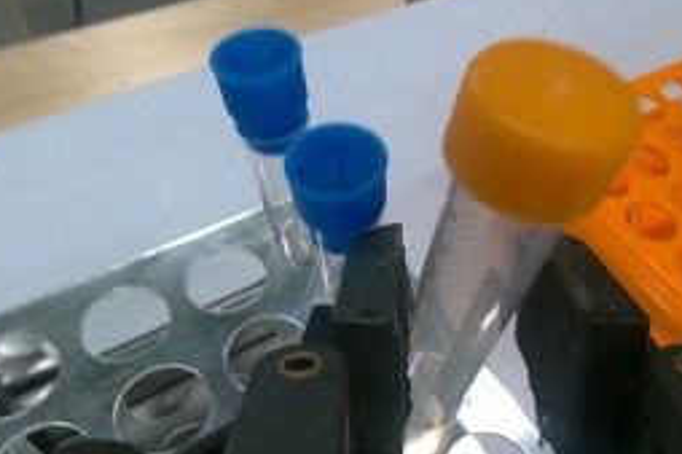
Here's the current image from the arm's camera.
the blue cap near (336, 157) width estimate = 0.012 meters.
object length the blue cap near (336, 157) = 0.018 meters.
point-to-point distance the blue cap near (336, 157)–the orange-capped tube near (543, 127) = 0.035 meters.
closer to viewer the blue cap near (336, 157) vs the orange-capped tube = The orange-capped tube.
